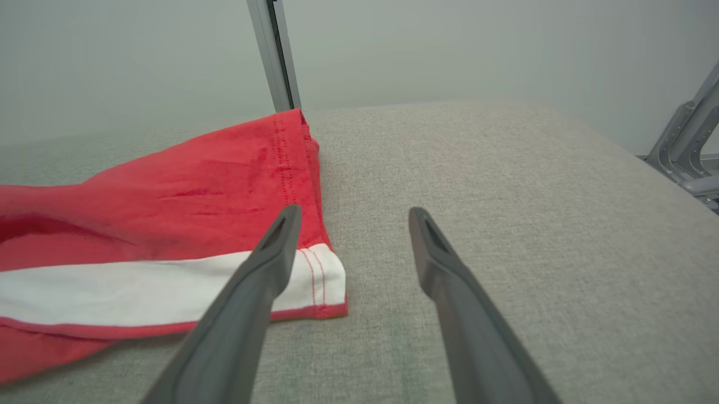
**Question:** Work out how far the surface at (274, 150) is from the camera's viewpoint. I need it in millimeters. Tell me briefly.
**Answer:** Measured from the camera, the surface at (274, 150) is 184 mm away.

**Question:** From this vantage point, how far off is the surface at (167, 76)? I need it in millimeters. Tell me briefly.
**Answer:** In this image, the depth of the surface at (167, 76) is roughly 595 mm.

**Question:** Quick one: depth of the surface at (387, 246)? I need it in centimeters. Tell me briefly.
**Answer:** Seen from the camera, the surface at (387, 246) lies at a depth of 17.6 cm.

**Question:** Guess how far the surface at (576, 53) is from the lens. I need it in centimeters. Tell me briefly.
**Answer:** The range from the camera to the surface at (576, 53) is 57.8 cm.

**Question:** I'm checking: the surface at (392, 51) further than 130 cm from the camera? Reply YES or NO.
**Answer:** NO.

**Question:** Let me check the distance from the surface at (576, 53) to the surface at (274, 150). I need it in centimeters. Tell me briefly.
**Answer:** Between the surface at (576, 53) and the surface at (274, 150), the distance is 72.0 cm.

